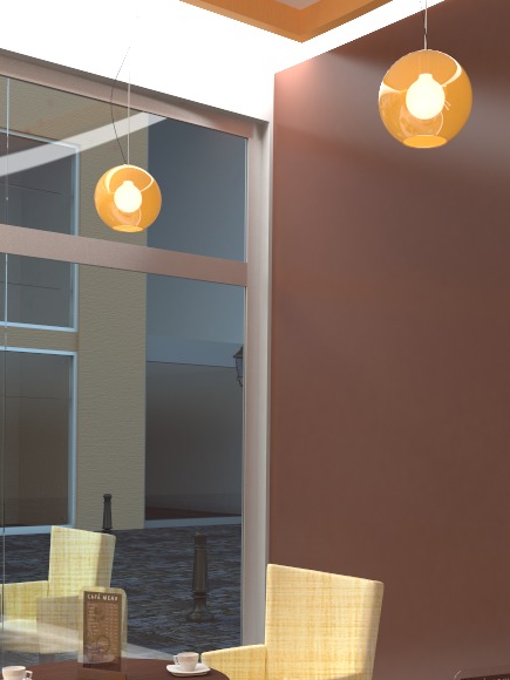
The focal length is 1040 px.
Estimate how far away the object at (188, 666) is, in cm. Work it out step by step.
Edge pixels: (166, 670), (208, 666)
Real size: about 15.6 cm
Size in the image = sqrt((208 - 166)^2 + (670 - 666)^2) = 42 px
Distance from the camera = focal length * real size / size in the image = 1040 * 15.6 / 42 = 386.3 cm
